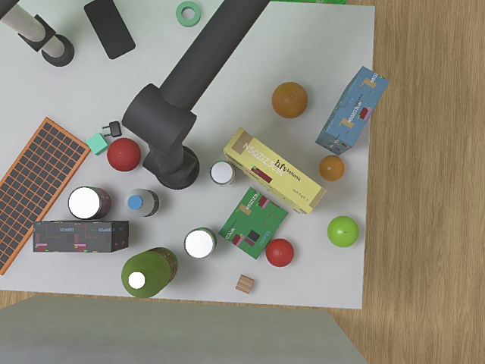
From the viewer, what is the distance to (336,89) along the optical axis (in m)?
1.535

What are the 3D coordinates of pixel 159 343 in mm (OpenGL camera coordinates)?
(-196, -383, -1551)

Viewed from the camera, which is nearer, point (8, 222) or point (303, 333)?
point (8, 222)

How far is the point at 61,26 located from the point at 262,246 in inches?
27.52

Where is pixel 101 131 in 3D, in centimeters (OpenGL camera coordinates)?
(-33.0, 11.8, -153.6)

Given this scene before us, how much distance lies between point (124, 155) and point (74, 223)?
0.675 feet

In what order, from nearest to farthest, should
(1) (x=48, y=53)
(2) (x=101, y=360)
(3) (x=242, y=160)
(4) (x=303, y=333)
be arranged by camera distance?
(3) (x=242, y=160) → (2) (x=101, y=360) → (1) (x=48, y=53) → (4) (x=303, y=333)

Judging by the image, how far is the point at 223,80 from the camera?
5.046 feet

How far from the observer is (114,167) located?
1.486 m

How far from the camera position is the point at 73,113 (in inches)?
60.55

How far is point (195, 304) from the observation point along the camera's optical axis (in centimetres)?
221.3

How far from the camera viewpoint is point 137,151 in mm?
1479

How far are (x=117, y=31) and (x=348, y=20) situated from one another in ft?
1.784

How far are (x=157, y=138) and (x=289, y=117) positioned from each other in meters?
0.567

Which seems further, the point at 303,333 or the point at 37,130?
the point at 303,333

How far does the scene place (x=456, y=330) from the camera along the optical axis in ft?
7.287

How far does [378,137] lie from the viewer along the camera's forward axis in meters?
2.252

